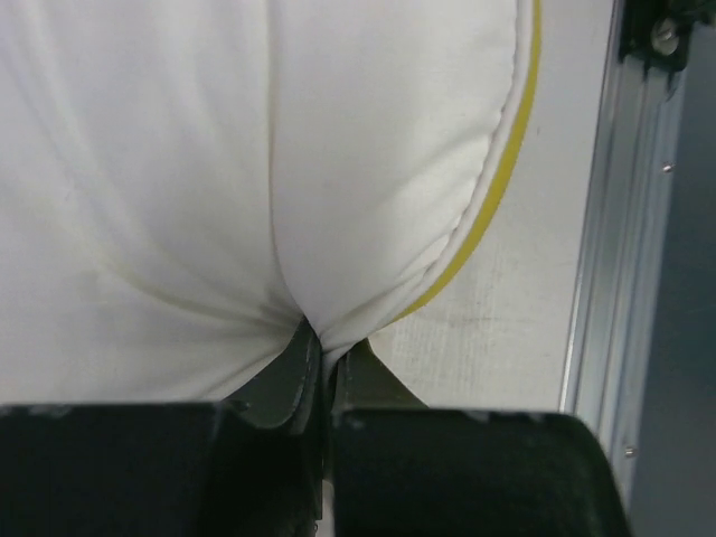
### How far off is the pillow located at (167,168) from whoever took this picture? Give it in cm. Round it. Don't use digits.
Eighteen centimetres.

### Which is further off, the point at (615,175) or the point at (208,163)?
The point at (615,175).

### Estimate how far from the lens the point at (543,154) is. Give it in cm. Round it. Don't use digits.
Thirty-three centimetres.

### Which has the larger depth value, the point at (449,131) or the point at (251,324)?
The point at (251,324).

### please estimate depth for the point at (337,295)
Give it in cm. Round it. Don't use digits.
Twelve centimetres.

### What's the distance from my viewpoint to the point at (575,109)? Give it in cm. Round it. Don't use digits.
Thirty-four centimetres.

